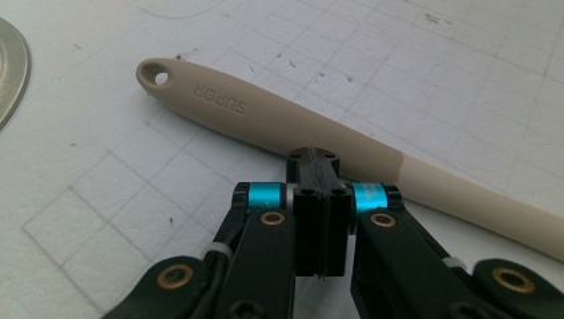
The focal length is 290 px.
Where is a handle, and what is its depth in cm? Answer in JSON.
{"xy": [214, 99], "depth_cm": 11.6}
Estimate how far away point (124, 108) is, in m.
0.134
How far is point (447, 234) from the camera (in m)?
0.105
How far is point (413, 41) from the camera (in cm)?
15.9
